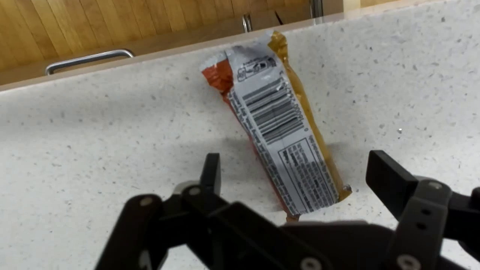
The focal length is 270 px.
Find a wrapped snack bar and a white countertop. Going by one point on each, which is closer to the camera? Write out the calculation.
Wrapped snack bar: pixel (279, 127), depth: about 15.1 cm
White countertop: pixel (93, 158), depth: about 20.1 cm
Comparison: 15.1 < 20.1
Closer to the camera: wrapped snack bar
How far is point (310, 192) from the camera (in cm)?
17.1
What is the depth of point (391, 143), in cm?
17.9
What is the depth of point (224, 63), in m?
0.152
